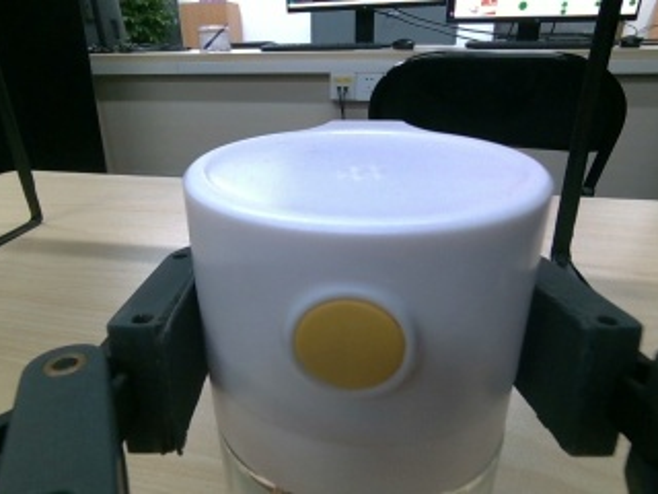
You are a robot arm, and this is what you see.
**Question:** What is the true 3D distance from the spot at (334, 106) to the spot at (208, 408)? Reply in plain English.
**Answer:** Just about 1381 millimeters.

**Question:** Which object, the spot at (208, 408) or the spot at (128, 235), has more distance to the camera? Reply in plain English.
**Answer:** The spot at (128, 235), it's more distant.

**Question:** Which one is less deep in the scene, the spot at (323, 60) or the spot at (473, 324)? Reply in plain English.
**Answer:** The spot at (473, 324) is nearer the lens.

**Question:** The spot at (556, 108) or the spot at (334, 106), farther from camera? Reply in plain English.
**Answer:** The farther one is the spot at (334, 106).

**Question:** Say the depth of the spot at (650, 169). Reply in plain English.
**Answer:** Approximately 1418 millimeters.

**Question:** In the actual world, the spot at (128, 235) is how far from the spot at (323, 60)? Reply in plain English.
**Answer:** My estimate is 1192 millimeters.

**Question:** Could you work out the distance between the spot at (556, 108) and the spot at (473, 324)? Reply in plain English.
**Answer:** roughly 832 millimeters

